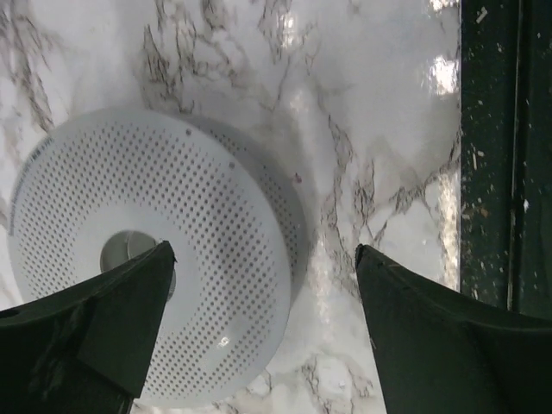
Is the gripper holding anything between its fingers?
No, the gripper's fingers are open with nothing held between them.
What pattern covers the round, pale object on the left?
It is covered with many small dots or holes arranged in a regular pattern.
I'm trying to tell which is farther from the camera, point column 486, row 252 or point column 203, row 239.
point column 486, row 252
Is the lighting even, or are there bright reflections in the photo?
There are bright reflections on the shiny marbled surface, especially toward the upper right.
